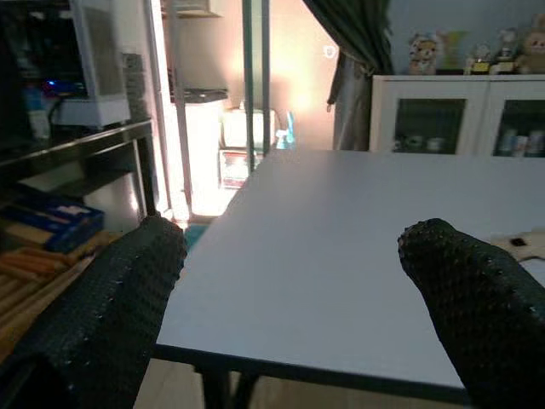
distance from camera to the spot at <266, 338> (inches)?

11.5 in

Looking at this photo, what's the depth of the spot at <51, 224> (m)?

1.006 m

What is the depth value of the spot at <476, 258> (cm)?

7.4 cm

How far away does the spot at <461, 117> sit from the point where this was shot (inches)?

47.9 in

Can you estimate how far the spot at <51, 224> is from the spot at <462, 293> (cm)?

115.2 cm

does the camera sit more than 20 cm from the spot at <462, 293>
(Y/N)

N

